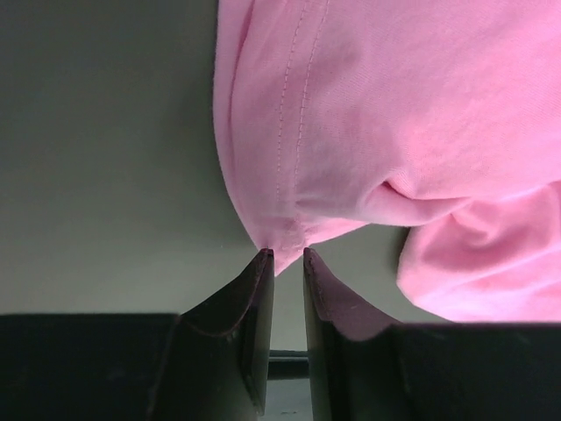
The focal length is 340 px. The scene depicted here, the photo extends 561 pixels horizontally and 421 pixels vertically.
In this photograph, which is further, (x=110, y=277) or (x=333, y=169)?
(x=110, y=277)

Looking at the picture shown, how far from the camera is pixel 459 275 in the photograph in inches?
7.29

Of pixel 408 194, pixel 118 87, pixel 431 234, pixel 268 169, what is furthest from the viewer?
pixel 431 234

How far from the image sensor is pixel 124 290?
14.9 cm

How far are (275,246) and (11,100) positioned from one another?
10.0 centimetres

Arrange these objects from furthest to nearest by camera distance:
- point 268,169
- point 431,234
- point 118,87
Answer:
point 431,234 > point 268,169 > point 118,87

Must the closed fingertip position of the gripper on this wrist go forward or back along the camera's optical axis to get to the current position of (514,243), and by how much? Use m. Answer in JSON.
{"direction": "forward", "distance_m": 0.025}

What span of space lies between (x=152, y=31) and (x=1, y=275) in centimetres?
10.2

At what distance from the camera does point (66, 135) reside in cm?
9.5

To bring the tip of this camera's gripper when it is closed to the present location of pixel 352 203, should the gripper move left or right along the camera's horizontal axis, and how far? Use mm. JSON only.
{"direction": "right", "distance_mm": 22}

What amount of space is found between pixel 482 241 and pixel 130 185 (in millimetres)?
170

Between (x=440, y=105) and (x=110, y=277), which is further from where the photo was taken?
(x=110, y=277)

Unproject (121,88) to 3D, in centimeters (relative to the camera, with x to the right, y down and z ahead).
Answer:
(-4.4, -3.3, 9.2)

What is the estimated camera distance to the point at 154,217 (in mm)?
126

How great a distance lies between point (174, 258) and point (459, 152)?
121 mm

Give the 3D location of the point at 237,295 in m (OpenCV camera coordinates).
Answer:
(-0.013, 0.022, 0.091)

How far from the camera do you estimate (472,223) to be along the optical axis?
175 millimetres

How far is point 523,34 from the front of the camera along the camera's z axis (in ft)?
0.346

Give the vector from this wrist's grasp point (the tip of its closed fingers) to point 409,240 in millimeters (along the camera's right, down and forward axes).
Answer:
(67, -3, 38)

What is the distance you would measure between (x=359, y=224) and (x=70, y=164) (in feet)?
0.385

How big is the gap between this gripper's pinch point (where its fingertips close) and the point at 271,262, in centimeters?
2.6

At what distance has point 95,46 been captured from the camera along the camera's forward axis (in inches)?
3.29

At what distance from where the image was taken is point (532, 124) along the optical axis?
0.404 feet

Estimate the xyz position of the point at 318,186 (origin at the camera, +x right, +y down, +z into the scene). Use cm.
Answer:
(1.1, -0.8, 11.6)

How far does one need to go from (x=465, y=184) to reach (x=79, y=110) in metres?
0.135

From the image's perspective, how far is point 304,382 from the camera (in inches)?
12.24
